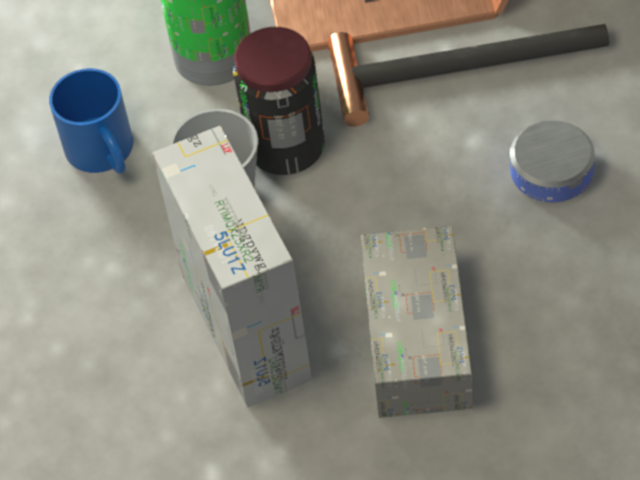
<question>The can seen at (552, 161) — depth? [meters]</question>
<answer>1.95 metres.</answer>
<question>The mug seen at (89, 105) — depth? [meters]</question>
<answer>2.05 metres.</answer>
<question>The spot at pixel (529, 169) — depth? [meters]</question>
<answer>1.94 metres.</answer>
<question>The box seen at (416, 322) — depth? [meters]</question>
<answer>1.81 metres.</answer>
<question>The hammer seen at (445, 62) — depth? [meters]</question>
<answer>2.05 metres.</answer>
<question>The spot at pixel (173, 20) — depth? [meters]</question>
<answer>2.01 metres.</answer>
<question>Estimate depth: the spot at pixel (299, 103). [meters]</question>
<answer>1.91 metres.</answer>
